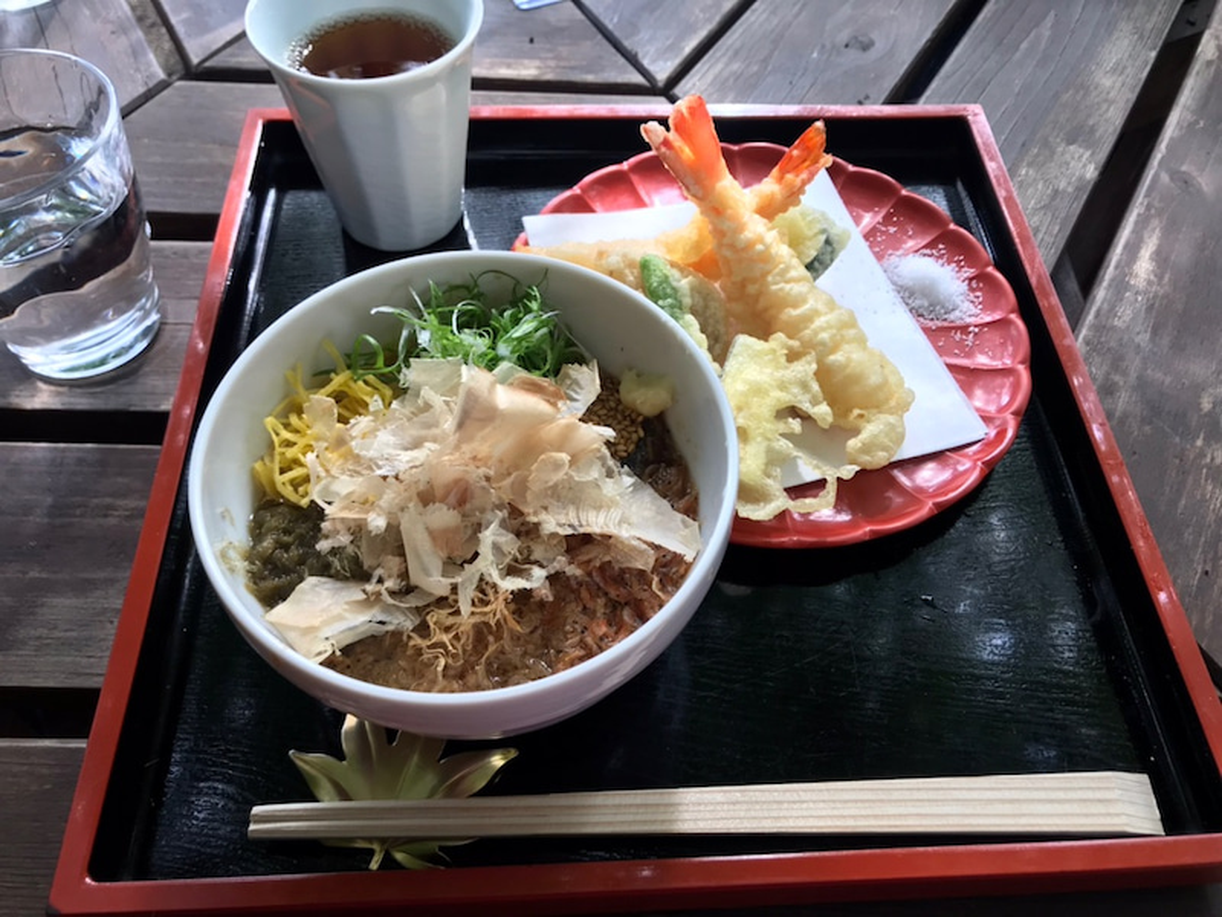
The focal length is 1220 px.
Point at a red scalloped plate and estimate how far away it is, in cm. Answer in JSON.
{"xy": [960, 346], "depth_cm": 38.6}
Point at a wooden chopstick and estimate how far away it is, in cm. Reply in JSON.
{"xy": [755, 809], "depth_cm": 29.0}
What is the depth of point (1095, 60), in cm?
49.1
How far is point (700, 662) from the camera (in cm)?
32.0
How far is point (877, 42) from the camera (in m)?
0.49
